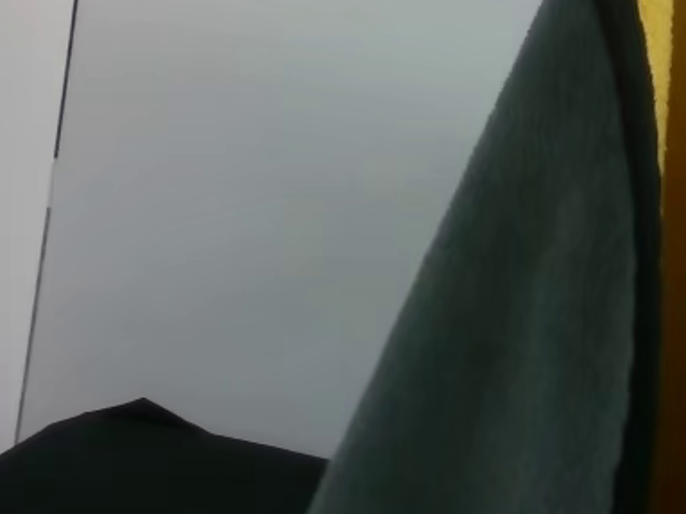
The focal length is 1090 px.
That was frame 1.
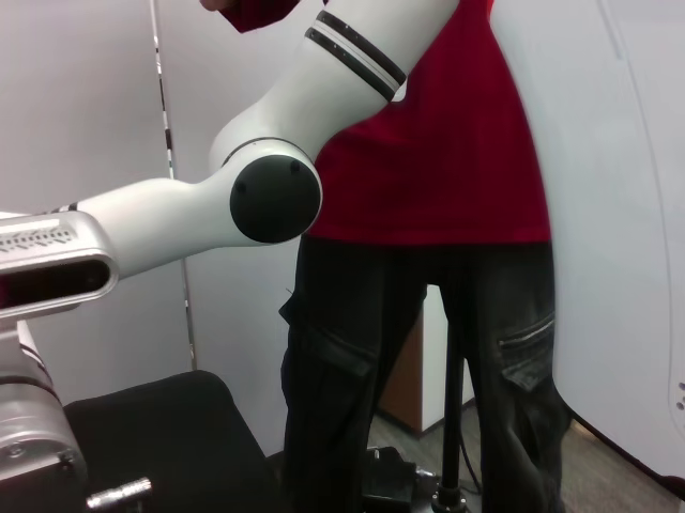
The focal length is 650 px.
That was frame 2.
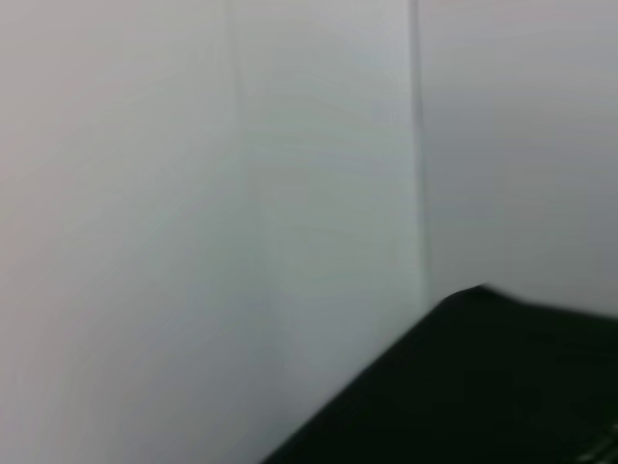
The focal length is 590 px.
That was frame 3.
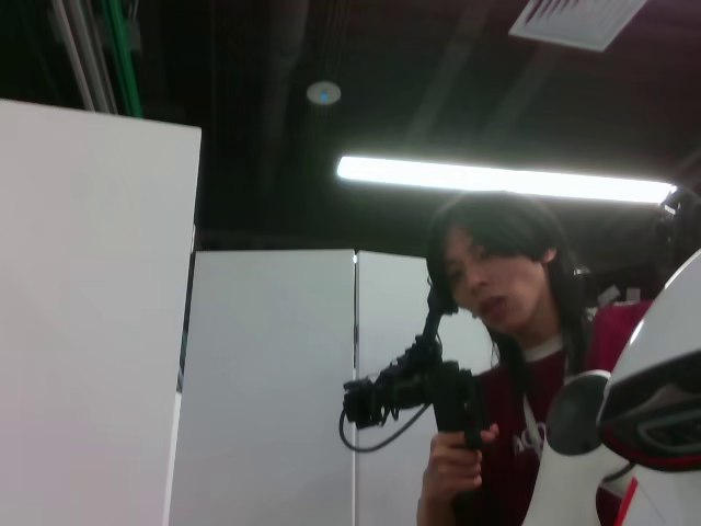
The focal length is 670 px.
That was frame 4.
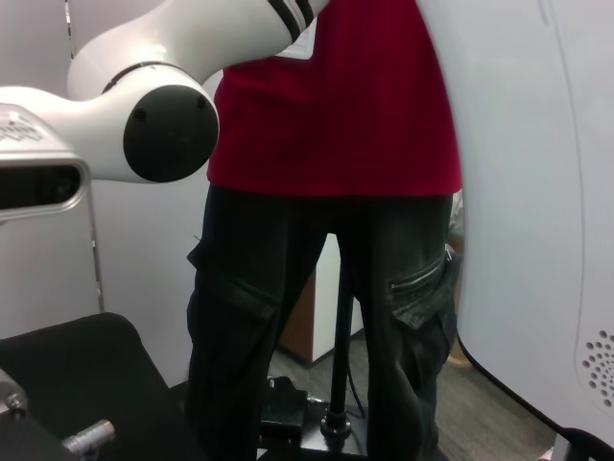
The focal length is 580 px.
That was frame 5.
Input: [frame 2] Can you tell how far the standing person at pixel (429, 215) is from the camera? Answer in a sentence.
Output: The photo places the standing person at pixel (429, 215) at a depth of 843 millimeters.
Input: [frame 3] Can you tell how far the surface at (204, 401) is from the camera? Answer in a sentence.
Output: From the lens, the surface at (204, 401) is about 662 millimeters away.
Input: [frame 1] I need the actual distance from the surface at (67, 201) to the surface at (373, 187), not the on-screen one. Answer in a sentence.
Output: distance from the surface at (67, 201) to the surface at (373, 187) is roughly 236 millimeters
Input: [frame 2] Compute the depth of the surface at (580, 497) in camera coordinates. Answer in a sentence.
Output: The surface at (580, 497) lies at roughly 1537 millimeters from the camera.
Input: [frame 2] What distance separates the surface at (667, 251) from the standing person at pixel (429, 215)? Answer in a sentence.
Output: Between the surface at (667, 251) and the standing person at pixel (429, 215), the distance is 541 millimeters.
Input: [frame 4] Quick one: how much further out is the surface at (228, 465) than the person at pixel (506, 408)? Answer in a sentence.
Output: The difference in camera distance, the surface at (228, 465) minus the person at pixel (506, 408), is 333 millimeters.
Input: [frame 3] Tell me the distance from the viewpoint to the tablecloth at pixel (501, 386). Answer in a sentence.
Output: The camera's distance to the tablecloth at pixel (501, 386) comes out to 746 millimeters.
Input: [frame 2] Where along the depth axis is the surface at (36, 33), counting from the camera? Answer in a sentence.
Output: The surface at (36, 33) sits 1121 millimeters from the camera.
